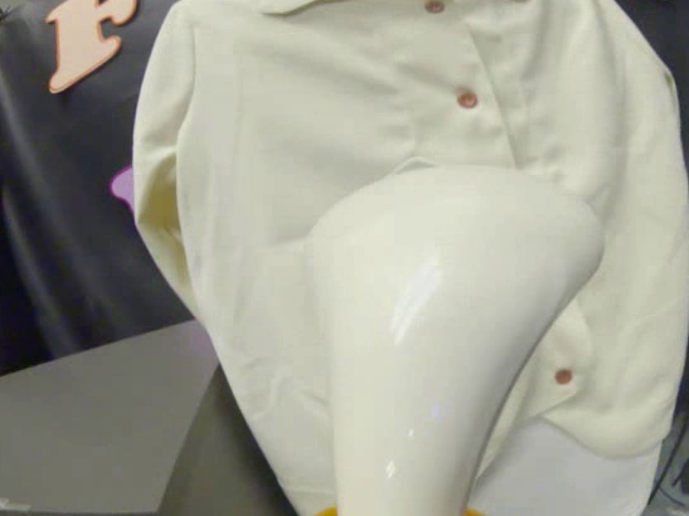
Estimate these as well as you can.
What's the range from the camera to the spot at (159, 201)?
About 25.0 cm
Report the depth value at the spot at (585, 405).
About 23.6 cm
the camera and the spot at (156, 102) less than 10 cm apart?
No
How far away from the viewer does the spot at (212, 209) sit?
About 23.3 cm
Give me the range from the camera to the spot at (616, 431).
About 23.6 cm
